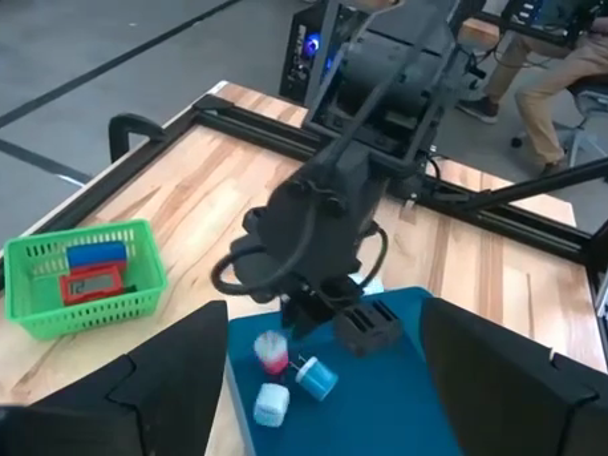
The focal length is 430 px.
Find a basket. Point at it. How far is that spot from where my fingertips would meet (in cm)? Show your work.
Where the fingertips would meet: at (330, 318), depth ~ 11.0 cm
Basket: at (36, 253), depth ~ 49.0 cm
Ahead = object depth - fingertip depth = 49.0 - 11.0 = 38.0 cm
Right of the fingertips ~ -30.2 cm
Down from the fingertips ~ -0.8 cm
Straight-line distance = sqrt(ahead**2 + right**2 + down**2) = sqrt(38.0**2 + (-30.2)**2 + (-0.8)**2) = 48.5 cm
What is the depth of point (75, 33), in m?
3.001
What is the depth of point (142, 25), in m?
3.317
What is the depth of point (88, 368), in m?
0.444
